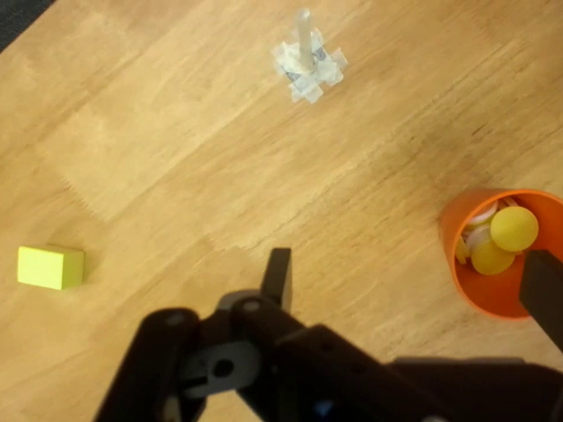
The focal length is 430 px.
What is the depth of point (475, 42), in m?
0.301
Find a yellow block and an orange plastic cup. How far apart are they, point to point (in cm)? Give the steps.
Yellow block: at (50, 264), depth ≈ 32.1 cm
Orange plastic cup: at (488, 291), depth ≈ 28.0 cm
Difference across the image ≈ 31.1 cm
Depth difference = 32.1 - 28.0 = 4.1 cm
Distance = √(difference across the image² + depth difference²) = √(31.1² + 4.1²) = 31.4 cm
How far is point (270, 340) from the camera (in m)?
0.100
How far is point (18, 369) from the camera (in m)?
0.373
